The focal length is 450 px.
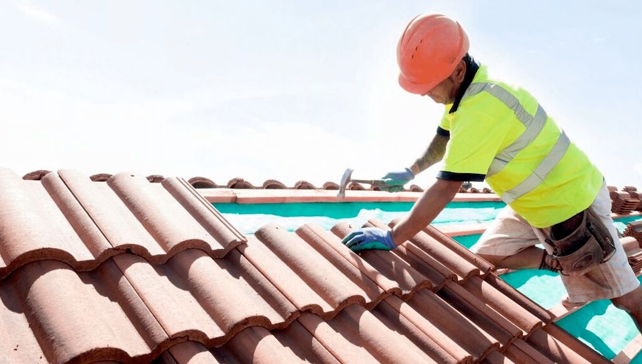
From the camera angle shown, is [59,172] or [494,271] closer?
[59,172]

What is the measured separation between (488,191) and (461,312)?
5246 mm

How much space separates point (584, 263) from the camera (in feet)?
10.3

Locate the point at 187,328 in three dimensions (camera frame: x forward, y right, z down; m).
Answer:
(1.63, -0.49, 0.53)

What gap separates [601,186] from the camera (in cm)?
326

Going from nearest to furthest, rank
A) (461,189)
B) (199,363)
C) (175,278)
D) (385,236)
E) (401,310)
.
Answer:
1. (199,363)
2. (175,278)
3. (401,310)
4. (385,236)
5. (461,189)

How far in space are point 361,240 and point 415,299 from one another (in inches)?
19.3

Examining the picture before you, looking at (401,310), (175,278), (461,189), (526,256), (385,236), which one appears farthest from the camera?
(461,189)

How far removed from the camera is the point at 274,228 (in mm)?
2783

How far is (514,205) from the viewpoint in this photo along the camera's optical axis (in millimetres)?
3238

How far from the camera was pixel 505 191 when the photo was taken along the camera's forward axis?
313 cm

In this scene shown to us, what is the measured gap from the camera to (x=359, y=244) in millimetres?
2854

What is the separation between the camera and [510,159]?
2873mm

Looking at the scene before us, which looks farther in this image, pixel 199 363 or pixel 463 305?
pixel 463 305

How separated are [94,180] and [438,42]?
2.34 metres

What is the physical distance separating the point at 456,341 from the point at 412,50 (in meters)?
1.75

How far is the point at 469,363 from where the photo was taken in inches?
87.9

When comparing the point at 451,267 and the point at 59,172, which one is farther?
the point at 451,267

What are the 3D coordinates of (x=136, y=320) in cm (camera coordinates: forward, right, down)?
(169, -70, 52)

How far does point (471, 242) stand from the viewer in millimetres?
4645

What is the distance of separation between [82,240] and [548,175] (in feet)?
9.16

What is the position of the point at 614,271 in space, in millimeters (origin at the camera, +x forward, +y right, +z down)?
(3207, 2098, 639)

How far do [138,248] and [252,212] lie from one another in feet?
5.64
